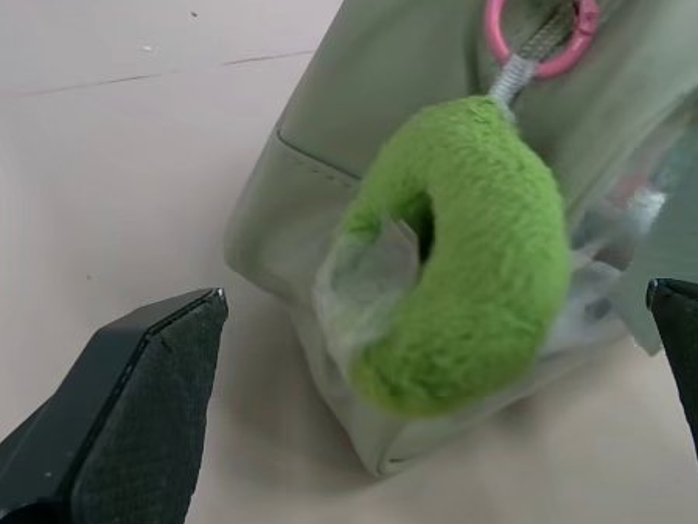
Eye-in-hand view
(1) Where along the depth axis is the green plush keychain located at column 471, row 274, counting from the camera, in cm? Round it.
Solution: ~9 cm
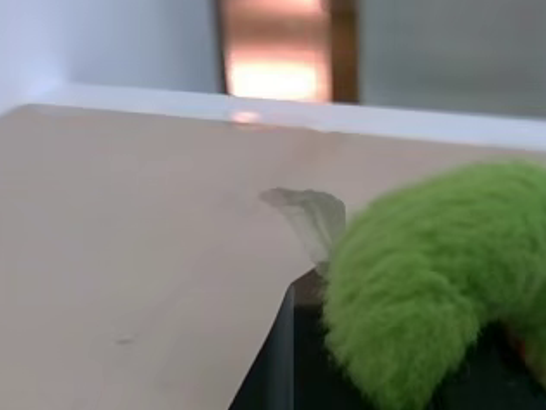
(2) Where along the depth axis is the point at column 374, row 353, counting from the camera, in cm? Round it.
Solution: ~6 cm
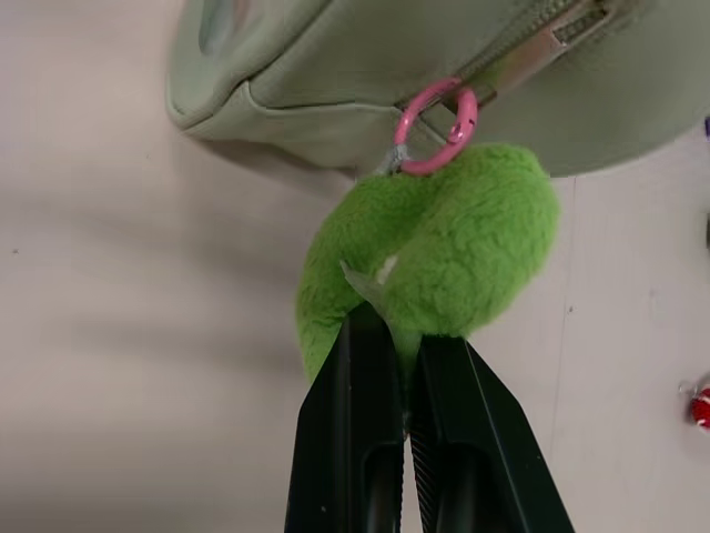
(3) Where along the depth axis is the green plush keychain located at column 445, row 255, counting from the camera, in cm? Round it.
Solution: ~7 cm
